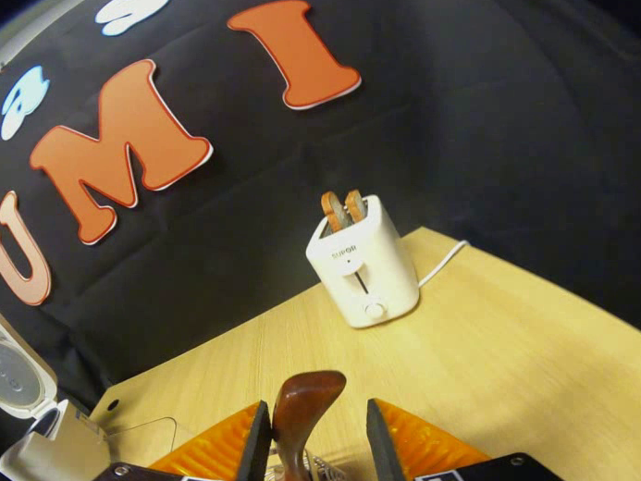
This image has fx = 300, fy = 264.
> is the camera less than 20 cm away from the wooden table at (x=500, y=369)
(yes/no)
no
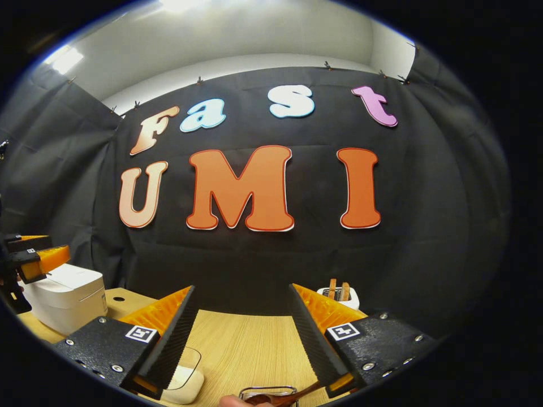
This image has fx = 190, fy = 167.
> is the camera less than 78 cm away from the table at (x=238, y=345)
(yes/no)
yes
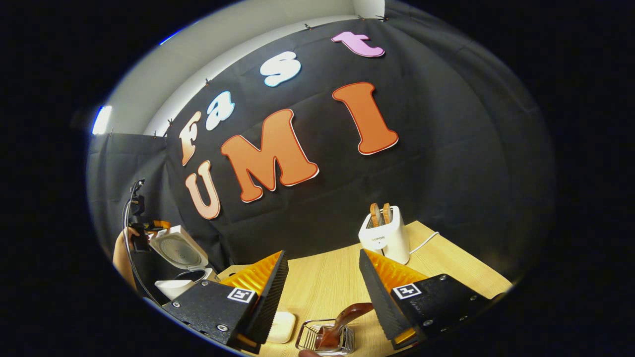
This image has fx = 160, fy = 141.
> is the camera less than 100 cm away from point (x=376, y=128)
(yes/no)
yes
